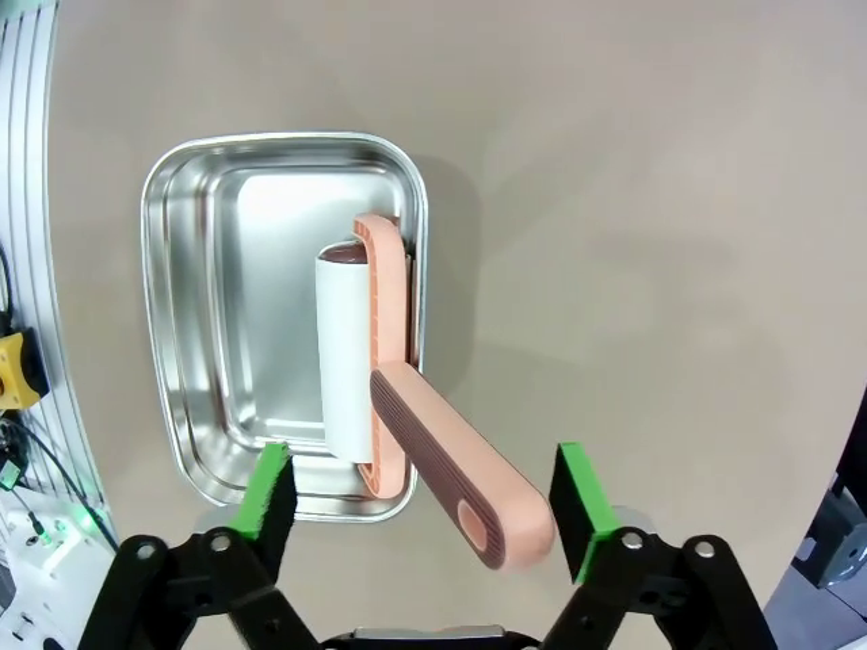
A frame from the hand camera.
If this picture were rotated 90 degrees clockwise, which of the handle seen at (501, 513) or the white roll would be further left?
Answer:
The handle.
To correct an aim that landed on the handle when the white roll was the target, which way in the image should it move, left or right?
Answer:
Left.
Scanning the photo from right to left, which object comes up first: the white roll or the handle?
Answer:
The handle.
